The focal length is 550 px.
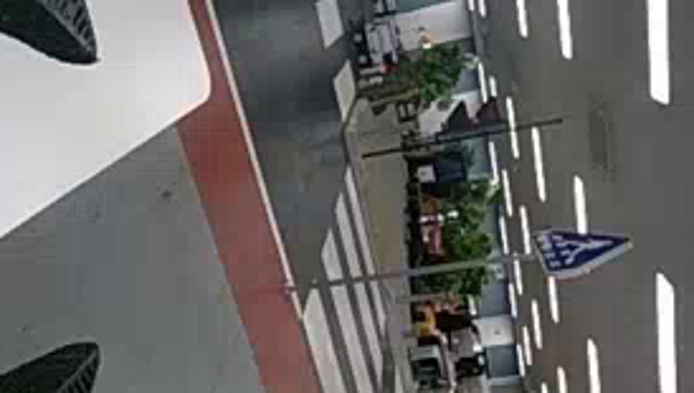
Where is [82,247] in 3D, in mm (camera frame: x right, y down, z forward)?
(-803, 154, 1619)

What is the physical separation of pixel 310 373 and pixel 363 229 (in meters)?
3.153

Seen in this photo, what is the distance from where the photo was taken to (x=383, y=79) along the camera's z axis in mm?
9304

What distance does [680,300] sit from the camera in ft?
14.457

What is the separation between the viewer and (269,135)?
3751mm

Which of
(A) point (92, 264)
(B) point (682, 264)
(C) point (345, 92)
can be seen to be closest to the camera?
(A) point (92, 264)

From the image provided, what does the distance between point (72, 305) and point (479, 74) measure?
488.86 inches

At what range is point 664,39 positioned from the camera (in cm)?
380.2

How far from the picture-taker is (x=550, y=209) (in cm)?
857.1

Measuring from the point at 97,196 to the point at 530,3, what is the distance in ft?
24.405

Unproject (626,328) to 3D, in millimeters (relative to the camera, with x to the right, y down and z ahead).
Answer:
(2890, 1368, 5825)

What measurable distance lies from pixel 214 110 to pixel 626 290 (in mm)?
4690

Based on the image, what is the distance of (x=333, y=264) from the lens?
195.18 inches

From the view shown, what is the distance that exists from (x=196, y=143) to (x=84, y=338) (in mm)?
1215

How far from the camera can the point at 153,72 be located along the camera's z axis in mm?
554

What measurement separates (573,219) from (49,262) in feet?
23.089

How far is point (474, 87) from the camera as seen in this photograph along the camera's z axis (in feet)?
42.607

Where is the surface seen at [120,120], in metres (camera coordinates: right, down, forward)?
(-0.205, -0.068, 0.485)

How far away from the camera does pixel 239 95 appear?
10.848 feet

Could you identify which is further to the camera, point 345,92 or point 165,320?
point 345,92

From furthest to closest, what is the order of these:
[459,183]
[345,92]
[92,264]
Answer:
[459,183] > [345,92] > [92,264]

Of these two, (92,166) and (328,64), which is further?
(328,64)

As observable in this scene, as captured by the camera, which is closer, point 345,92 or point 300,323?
point 300,323
